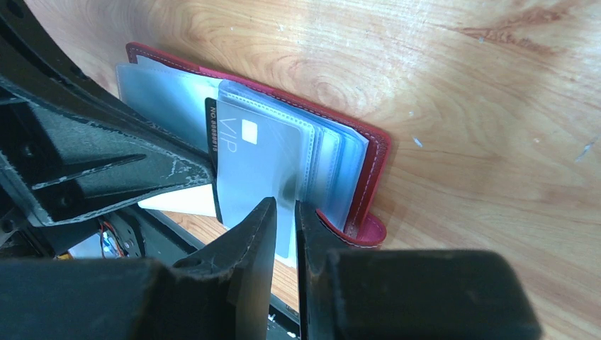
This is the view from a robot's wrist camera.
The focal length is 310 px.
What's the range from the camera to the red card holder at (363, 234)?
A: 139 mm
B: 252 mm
A
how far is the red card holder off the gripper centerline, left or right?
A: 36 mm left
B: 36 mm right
B
